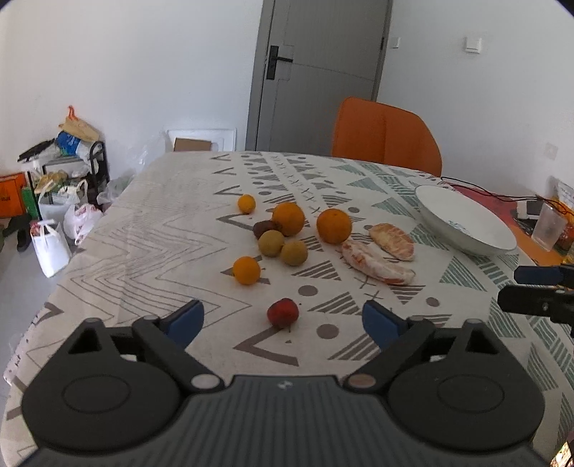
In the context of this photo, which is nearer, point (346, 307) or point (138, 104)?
point (346, 307)

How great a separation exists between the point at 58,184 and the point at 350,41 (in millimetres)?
2141

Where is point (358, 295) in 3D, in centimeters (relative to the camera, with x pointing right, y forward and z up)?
(6.8, 24.4, -5.8)

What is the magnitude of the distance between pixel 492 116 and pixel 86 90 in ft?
7.596

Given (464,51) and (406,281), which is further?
(464,51)

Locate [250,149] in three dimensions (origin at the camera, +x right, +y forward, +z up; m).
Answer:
(-0.245, 1.742, 0.572)

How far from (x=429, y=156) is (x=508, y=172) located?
371mm

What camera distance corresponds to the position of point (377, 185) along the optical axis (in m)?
0.500

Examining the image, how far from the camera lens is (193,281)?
22.7 centimetres

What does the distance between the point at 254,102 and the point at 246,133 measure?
8.59 inches

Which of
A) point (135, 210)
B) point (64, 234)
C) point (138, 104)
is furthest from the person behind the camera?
point (138, 104)

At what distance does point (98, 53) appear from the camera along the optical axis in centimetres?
111.0

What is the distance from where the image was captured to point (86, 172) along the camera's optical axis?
133.0 cm

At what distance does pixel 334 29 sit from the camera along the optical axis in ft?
4.523

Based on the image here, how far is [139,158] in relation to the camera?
56.18 inches

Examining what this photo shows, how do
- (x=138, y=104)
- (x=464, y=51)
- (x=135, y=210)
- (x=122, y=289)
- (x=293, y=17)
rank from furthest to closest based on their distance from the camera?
(x=138, y=104)
(x=293, y=17)
(x=464, y=51)
(x=135, y=210)
(x=122, y=289)

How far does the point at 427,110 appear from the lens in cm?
123.0

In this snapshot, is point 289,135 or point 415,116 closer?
point 415,116

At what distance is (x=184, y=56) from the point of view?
131.5 cm

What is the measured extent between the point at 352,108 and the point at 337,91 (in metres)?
0.993

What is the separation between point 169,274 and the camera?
0.750ft

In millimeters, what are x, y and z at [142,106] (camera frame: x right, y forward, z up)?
(-941, 1418, 834)

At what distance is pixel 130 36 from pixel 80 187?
1014mm
